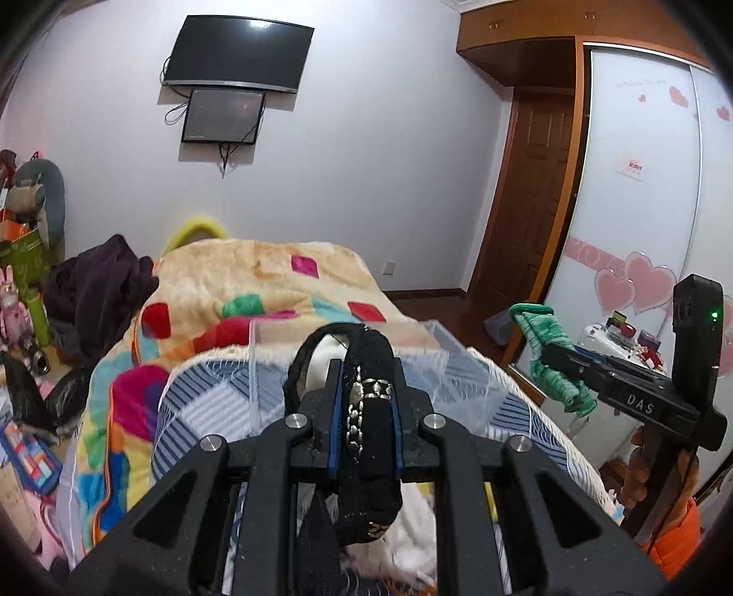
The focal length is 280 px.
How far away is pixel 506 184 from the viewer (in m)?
1.980

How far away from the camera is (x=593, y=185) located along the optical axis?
0.934 m

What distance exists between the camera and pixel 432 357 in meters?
0.400

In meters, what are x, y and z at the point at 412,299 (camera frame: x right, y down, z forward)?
(0.367, 0.019, 2.255)

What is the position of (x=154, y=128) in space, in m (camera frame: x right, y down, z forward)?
(-1.072, -0.845, 0.916)

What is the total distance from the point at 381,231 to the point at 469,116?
3.858ft

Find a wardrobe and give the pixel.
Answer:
(642,206)

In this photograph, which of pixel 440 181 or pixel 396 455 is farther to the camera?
pixel 440 181

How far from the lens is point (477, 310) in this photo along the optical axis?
2.301m

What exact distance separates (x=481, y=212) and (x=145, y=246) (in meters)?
2.472

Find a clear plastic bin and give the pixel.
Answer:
(440, 367)

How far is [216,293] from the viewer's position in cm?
61.3

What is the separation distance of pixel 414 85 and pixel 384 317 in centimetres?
164.3

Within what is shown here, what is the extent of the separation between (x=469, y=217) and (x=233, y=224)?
5.903 feet

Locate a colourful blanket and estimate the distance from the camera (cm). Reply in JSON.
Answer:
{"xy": [257, 284], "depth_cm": 66.9}

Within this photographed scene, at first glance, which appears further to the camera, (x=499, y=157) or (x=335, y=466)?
(x=499, y=157)

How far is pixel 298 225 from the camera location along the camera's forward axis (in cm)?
157.1

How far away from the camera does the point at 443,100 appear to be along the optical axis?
1.593 metres

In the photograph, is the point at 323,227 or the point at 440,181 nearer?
the point at 323,227

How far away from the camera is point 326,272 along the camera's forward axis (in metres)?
0.853
